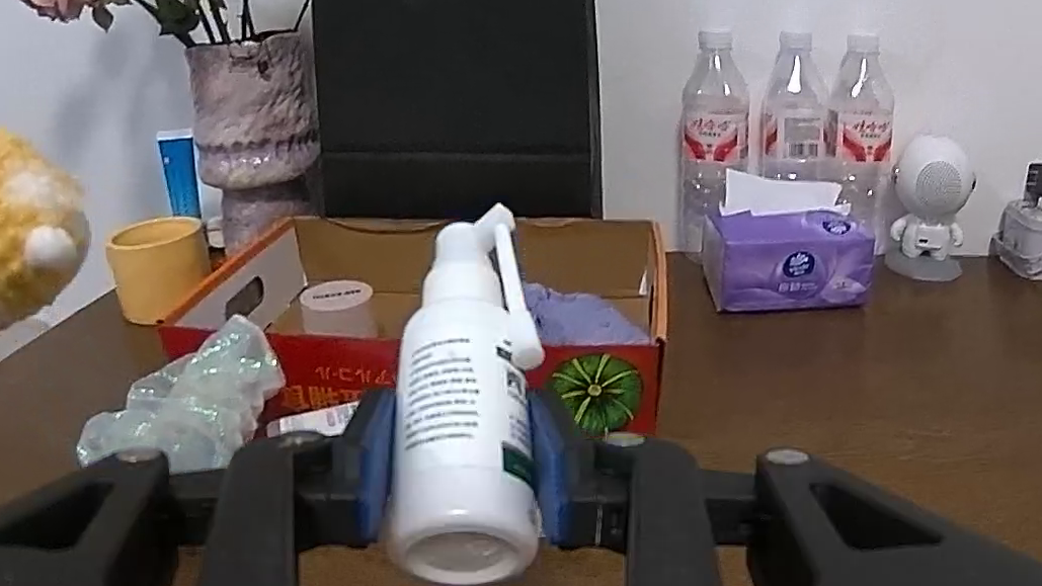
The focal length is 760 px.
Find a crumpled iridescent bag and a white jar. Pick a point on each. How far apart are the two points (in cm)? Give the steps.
Crumpled iridescent bag: pixel (197, 398), depth ≈ 37.6 cm
White jar: pixel (333, 301), depth ≈ 54.9 cm
Gap in the image plane ≈ 5.9 cm
Depth gap = 54.9 − 37.6 = 17.3 cm
Total distance = √(gap in the image plane² + depth gap²) = √(5.9² + 17.3²) = 18.3 cm
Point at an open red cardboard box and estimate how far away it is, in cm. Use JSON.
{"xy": [623, 369], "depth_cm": 41.4}
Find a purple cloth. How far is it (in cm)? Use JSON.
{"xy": [577, 311], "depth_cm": 53.4}
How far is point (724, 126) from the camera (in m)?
0.66
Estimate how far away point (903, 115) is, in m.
0.65
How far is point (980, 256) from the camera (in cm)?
65.5
